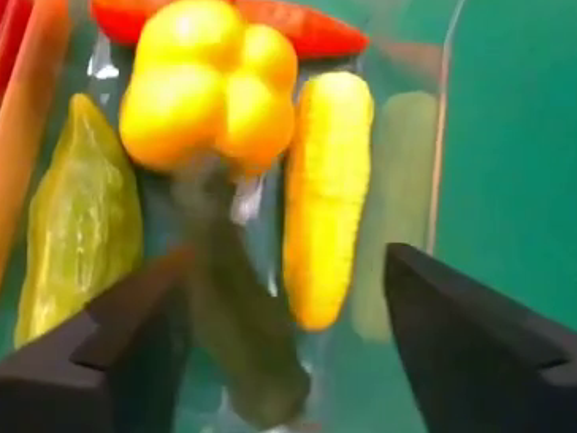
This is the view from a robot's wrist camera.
<question>Would a block dropped immediately to the image-right of the yellow pepper at <206, 81> crowd the space between the yellow pepper at <206, 81> and the corn cob?</question>
<answer>yes</answer>
<question>Which of the yellow pepper at <206, 81> or the corn cob would come nearer the other if slid leftward in the camera's view?</question>
<answer>the corn cob</answer>
<question>If you slide a card upward over the picture from the bottom, which of the corn cob or the yellow pepper at <206, 81> disappears sooner?</question>
<answer>the corn cob</answer>
